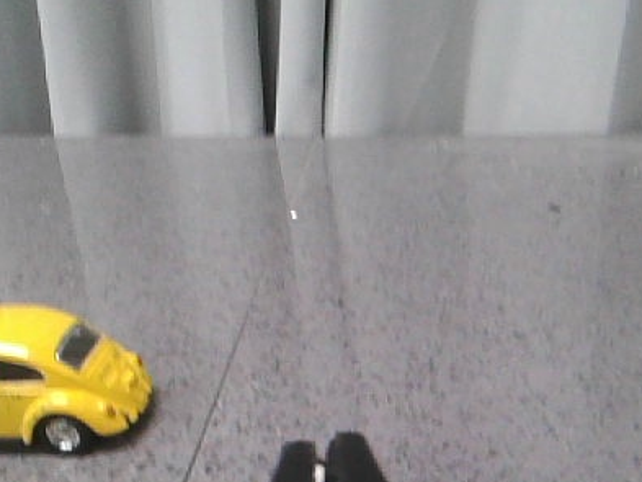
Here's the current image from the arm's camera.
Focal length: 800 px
Camera-to-spot at pixel (205, 268) range? (in centimeters) Roughly is fine. 43 centimetres.
Camera distance of the spot at pixel (170, 430)? (in centimeters) Roughly is fine. 29 centimetres.
What distance separates the spot at pixel (87, 51) from the camera? (in centimeters) Roughly is fine. 70 centimetres.
Is the spot at pixel (28, 258) more remote from the camera than the spot at pixel (521, 350)? Yes.
how far the spot at pixel (205, 268) from the spot at pixel (577, 366)
(in centimeters) Roughly is fine. 20 centimetres.
Straight-line distance, the spot at pixel (87, 51) to the spot at pixel (521, 350)? (in centimeters) Roughly is fine. 50 centimetres.
Okay, the spot at pixel (518, 458) versus the spot at pixel (577, 366): which one's closer to the camera? The spot at pixel (518, 458).
